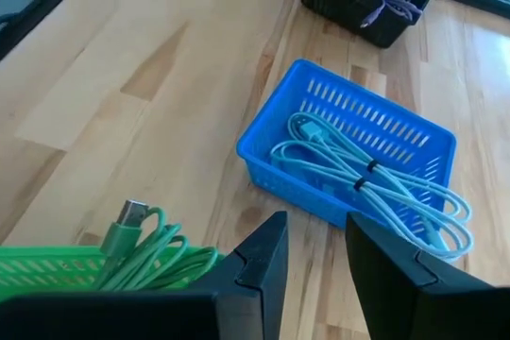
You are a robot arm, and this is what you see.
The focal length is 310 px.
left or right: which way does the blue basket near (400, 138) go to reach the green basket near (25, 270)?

left

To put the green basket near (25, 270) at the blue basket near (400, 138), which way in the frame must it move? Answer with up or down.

up

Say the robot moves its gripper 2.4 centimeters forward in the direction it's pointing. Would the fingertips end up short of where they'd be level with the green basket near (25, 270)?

yep

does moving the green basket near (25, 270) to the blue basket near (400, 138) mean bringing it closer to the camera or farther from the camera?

farther

